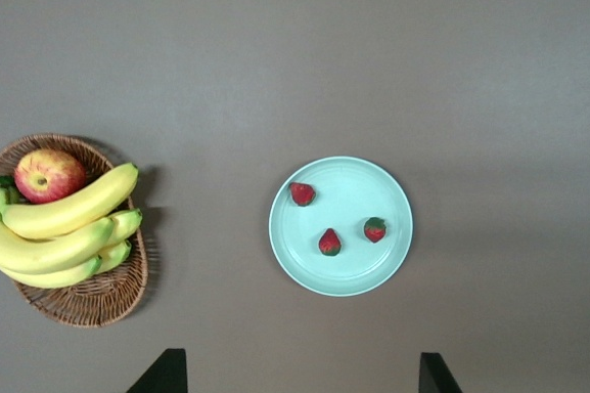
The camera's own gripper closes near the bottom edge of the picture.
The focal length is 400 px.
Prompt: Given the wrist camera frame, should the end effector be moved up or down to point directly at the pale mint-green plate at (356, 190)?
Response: Up.

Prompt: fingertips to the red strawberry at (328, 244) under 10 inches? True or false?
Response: False.

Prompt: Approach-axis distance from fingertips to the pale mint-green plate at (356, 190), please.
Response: ~15.9 inches.

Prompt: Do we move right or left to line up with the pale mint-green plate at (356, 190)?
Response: Right.

